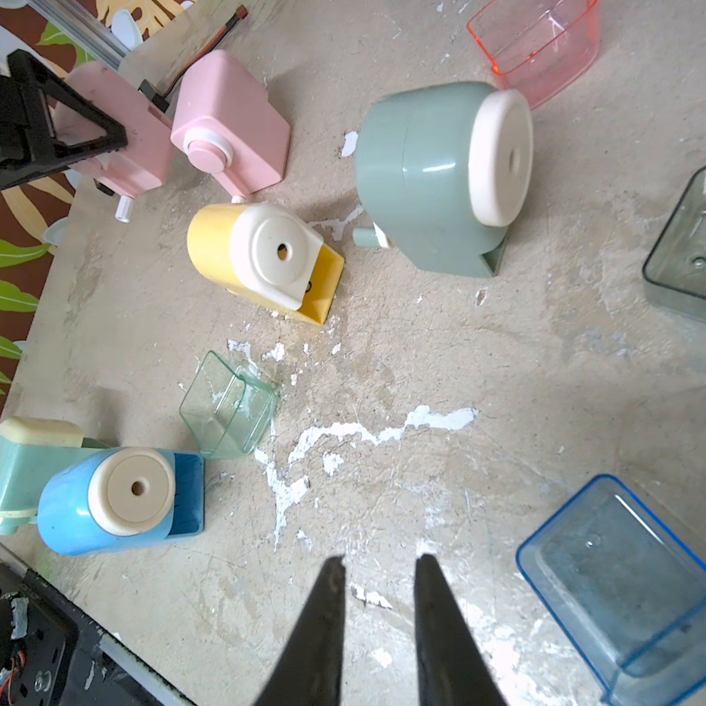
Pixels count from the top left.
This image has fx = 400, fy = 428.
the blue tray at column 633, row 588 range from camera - 15.6 cm
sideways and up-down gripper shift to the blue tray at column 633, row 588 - Right by 10.1 cm; down by 6.0 cm
